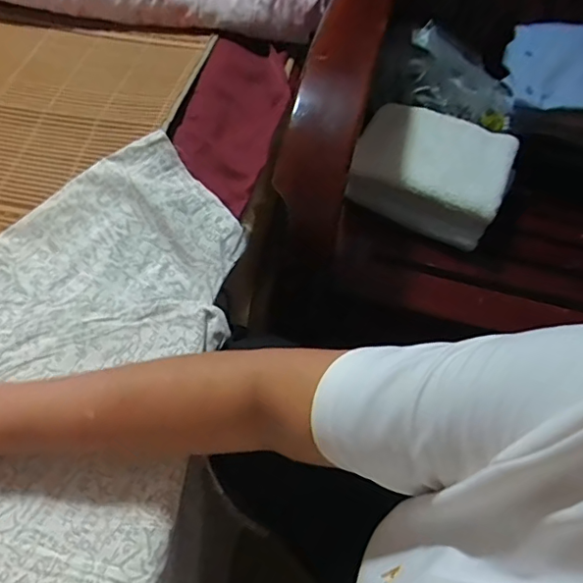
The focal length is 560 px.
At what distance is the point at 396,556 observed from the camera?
13.81 inches

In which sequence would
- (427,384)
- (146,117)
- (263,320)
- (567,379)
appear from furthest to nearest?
1. (263,320)
2. (146,117)
3. (427,384)
4. (567,379)

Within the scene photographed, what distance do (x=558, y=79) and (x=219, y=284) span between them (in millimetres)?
562

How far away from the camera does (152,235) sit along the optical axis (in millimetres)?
575

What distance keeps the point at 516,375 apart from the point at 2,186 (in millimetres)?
566

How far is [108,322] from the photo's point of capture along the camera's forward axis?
1.708 feet

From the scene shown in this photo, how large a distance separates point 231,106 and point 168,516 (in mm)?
468

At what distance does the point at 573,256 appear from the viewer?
0.773 metres

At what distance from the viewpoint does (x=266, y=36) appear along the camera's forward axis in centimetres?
73.6

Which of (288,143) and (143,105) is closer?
(288,143)

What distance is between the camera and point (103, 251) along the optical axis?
0.556 meters

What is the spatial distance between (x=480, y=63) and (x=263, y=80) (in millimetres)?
386

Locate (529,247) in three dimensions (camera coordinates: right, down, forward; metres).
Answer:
(0.331, -0.061, 0.775)

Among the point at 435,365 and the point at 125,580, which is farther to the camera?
the point at 125,580

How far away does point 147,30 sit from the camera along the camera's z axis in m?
0.747

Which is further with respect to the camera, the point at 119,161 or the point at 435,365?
the point at 119,161

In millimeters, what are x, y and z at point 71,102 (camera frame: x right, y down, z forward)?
(-263, -225, 666)

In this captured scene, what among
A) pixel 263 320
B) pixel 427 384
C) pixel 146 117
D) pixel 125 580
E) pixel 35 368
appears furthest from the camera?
pixel 263 320

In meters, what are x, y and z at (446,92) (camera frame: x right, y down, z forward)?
(0.238, -0.306, 0.859)

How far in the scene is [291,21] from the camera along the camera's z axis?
0.729m

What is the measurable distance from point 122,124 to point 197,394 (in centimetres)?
37.7

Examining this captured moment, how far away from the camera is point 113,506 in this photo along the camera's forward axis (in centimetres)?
44.2

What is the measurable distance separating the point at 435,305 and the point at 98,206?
0.414m
